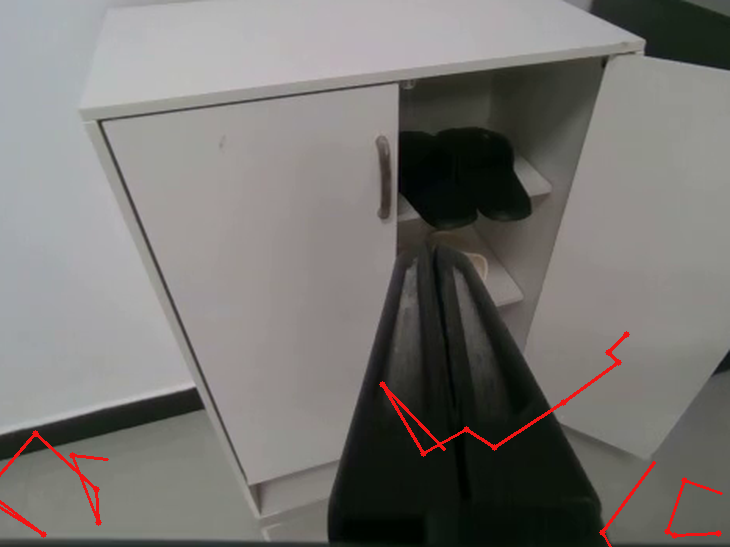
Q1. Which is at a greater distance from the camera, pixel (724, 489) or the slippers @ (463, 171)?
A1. Pixel (724, 489).

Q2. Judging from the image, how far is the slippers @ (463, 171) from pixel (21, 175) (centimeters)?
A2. 62 cm.

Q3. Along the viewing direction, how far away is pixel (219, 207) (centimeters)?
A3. 50 cm.

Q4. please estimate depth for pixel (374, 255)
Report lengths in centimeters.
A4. 61 cm.

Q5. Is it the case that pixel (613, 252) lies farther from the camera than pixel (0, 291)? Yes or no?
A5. No.

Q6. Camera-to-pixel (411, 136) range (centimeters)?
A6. 78 cm.

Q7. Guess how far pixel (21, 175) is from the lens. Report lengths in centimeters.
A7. 74 cm.

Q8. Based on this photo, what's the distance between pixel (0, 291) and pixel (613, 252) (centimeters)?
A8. 94 cm.

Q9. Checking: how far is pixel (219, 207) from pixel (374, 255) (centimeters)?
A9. 19 cm.

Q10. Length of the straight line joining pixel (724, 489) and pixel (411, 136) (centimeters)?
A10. 100 cm.

